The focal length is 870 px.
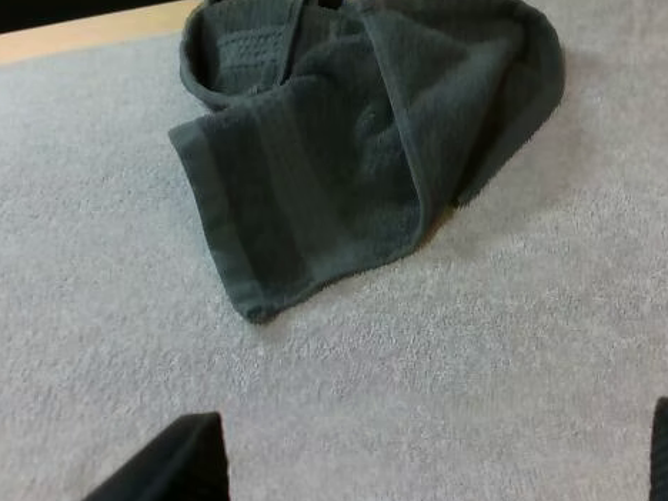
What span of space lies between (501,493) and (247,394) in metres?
0.14

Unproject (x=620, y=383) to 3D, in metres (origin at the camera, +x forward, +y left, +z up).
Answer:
(0.391, -0.131, -0.061)

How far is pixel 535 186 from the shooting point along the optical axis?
1.643 feet

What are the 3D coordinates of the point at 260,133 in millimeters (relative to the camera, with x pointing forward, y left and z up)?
(508, 42, 68)

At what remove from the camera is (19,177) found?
635 millimetres

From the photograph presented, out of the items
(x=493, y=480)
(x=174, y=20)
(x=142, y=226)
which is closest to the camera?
(x=493, y=480)

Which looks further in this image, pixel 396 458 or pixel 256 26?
pixel 256 26

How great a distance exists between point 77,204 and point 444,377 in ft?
0.98

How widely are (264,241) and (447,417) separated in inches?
6.23

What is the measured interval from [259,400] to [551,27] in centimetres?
32.0

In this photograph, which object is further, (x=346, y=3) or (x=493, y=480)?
(x=346, y=3)

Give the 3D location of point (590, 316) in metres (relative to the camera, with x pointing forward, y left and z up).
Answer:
(0.423, -0.126, -0.032)

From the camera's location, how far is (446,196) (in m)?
0.49

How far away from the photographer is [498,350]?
1.380 feet

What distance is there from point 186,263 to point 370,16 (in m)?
0.19

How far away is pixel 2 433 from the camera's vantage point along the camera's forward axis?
1.512ft

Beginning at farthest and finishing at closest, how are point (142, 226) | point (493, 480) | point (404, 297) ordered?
point (142, 226)
point (404, 297)
point (493, 480)

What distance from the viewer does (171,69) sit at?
0.70m

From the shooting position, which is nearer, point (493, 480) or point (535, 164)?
point (493, 480)

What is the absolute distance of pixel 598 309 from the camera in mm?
425

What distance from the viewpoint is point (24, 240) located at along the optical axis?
1.902 feet

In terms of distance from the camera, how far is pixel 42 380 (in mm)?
482

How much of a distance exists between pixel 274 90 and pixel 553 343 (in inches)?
8.76
